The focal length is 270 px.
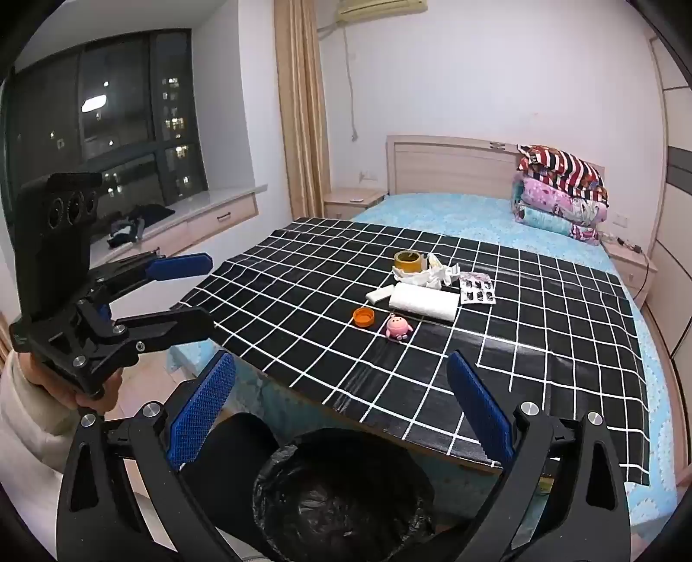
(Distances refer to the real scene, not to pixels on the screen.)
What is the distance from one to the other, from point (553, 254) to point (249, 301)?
4.381 ft

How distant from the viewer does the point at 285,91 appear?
1584mm

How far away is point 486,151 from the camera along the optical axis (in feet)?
5.240

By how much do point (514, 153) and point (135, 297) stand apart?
2.598m

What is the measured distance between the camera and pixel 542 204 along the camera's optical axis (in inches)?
47.88

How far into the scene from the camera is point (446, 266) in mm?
472

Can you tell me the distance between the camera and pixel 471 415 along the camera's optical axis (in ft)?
0.280

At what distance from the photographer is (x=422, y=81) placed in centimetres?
157.0

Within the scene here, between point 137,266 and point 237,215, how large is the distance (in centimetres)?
169.8

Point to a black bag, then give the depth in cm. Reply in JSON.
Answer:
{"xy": [342, 496], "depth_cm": 37.3}

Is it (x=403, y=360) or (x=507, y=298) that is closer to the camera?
(x=403, y=360)

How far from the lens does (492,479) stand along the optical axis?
0.348 m

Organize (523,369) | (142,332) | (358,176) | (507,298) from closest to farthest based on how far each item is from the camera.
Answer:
(142,332) → (523,369) → (507,298) → (358,176)

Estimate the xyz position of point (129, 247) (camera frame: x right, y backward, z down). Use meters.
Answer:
(-1.151, -1.063, -0.186)

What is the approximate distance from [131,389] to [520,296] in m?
1.779

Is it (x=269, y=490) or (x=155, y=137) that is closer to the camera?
(x=269, y=490)

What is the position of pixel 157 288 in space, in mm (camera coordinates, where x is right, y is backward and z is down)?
(-1053, -1222, 37)

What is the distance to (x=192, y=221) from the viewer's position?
1400 mm
